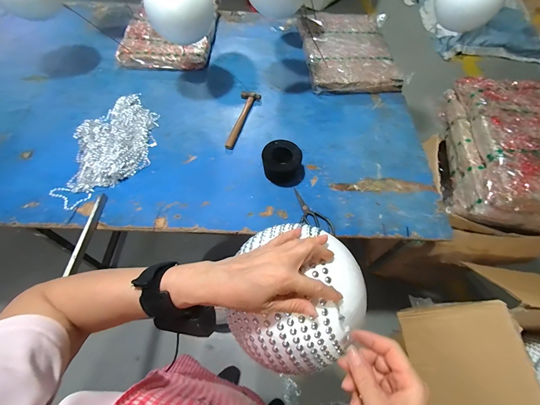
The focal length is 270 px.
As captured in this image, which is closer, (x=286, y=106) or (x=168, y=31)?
(x=168, y=31)

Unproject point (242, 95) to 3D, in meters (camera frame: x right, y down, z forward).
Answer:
(-0.104, -0.408, 1.025)

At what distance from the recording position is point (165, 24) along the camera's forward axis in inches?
31.88

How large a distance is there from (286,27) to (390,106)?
69.9 cm

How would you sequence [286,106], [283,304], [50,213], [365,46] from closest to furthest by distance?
[283,304], [50,213], [286,106], [365,46]

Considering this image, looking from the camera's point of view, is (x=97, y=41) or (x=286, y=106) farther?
(x=97, y=41)

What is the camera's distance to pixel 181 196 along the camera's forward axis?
81.0 centimetres

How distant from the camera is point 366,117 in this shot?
1005mm

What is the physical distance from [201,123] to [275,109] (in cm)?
28.0

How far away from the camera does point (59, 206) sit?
777 mm

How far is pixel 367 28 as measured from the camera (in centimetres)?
125.6

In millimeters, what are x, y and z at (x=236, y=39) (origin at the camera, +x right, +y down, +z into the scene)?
(-159, -775, 1276)

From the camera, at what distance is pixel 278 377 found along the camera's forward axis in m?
1.194

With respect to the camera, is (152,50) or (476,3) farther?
(152,50)

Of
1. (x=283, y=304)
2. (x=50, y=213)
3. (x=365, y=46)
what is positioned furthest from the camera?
(x=365, y=46)

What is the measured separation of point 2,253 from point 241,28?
194.3 centimetres

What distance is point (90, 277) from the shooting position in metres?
0.309

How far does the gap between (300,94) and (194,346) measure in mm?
1213

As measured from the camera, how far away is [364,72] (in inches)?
42.25

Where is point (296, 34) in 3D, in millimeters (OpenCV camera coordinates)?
(126, -810, 1295)

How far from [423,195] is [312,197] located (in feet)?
1.132

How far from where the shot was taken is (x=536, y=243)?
827 mm

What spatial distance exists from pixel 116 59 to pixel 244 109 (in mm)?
607
